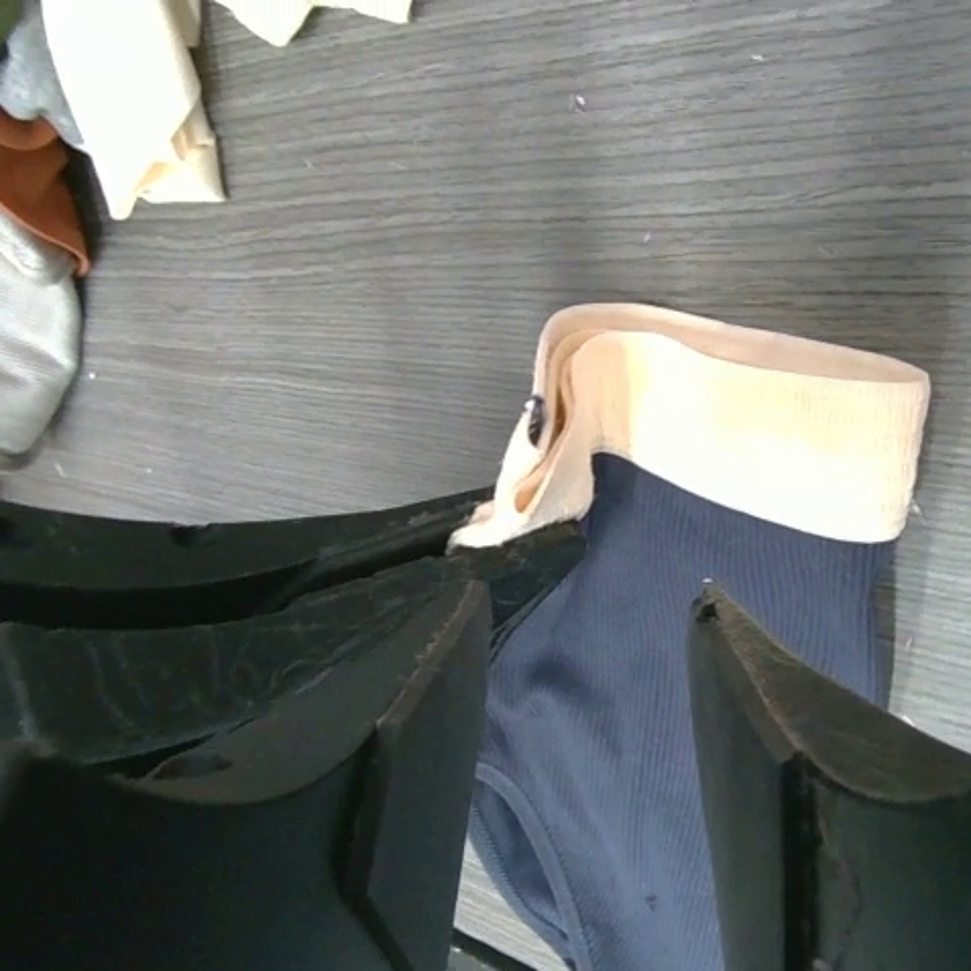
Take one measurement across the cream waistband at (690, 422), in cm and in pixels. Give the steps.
True span ≈ 8.1 cm
Opposite edges: (516, 425), (923, 419)
Span in pixels = √((923 − 516)² + (425 − 419)²) = 407 px
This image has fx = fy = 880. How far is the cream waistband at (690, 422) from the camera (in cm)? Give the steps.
Depth = focal length × true span / span in pixels = 880 × 8.1 / 407 = 17.5 cm
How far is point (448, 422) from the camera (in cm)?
26.3
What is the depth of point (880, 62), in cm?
16.9
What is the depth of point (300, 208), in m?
0.265
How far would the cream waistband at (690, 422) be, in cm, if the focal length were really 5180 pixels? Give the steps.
Depth = focal length × true span / span in pixels = 5180 × 8.1 / 407 = 103.1 cm
